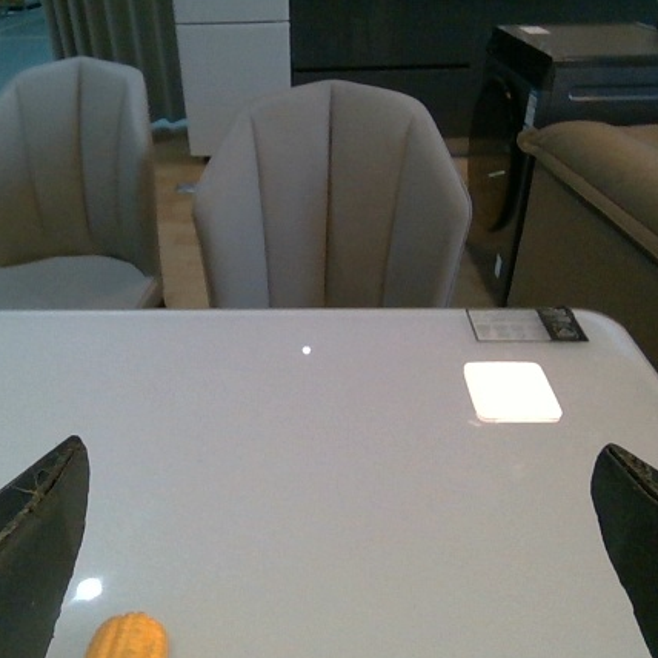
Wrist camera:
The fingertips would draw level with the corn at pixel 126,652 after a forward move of 0.150 m.
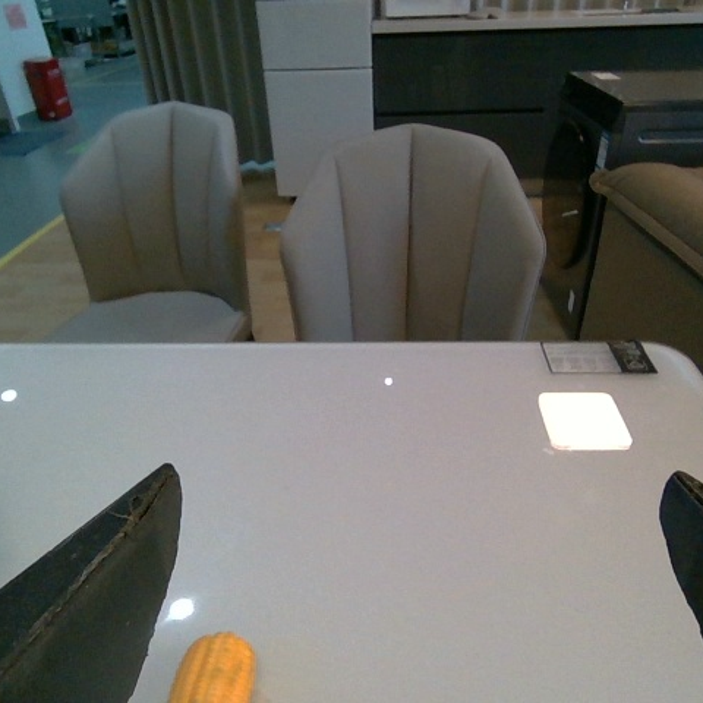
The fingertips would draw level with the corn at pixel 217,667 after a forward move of 0.151 m.
